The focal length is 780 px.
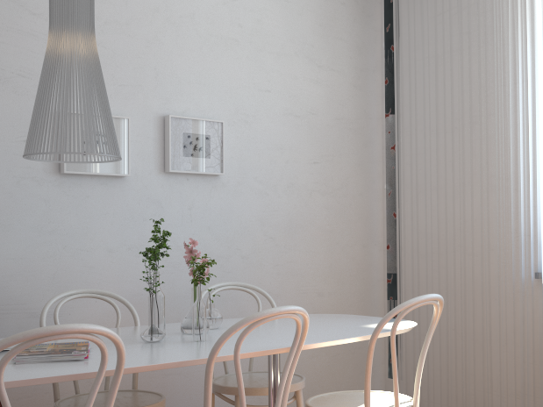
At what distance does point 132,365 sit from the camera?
2152 mm

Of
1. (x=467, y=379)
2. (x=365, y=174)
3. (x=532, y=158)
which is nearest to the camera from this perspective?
(x=532, y=158)

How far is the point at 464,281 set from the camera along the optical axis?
160 inches

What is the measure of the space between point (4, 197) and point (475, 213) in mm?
2280

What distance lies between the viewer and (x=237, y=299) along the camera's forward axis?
4028mm

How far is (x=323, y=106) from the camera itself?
4.44 meters

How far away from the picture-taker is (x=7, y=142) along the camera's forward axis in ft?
11.1

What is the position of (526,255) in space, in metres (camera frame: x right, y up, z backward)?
(1.27, -0.26, -3.76)

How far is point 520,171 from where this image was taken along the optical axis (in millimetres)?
3825

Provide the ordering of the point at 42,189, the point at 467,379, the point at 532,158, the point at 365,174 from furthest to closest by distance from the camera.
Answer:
the point at 365,174
the point at 467,379
the point at 532,158
the point at 42,189

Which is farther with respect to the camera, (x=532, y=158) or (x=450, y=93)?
(x=450, y=93)

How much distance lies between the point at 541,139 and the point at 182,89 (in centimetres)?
177

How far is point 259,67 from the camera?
4.18 m

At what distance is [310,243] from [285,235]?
0.61ft

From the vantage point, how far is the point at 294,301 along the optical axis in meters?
4.25

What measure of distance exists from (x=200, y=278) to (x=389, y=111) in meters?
2.18

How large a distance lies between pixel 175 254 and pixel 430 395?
1.63m

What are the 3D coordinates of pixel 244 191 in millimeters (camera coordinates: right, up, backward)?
(-139, 61, -4087)

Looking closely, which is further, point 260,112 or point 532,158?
point 260,112

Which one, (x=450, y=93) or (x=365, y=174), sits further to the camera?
(x=365, y=174)

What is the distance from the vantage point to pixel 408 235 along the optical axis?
14.5ft

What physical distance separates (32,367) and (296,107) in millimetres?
2493

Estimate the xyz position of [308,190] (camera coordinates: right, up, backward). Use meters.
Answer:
(0.21, 0.07, -4.35)
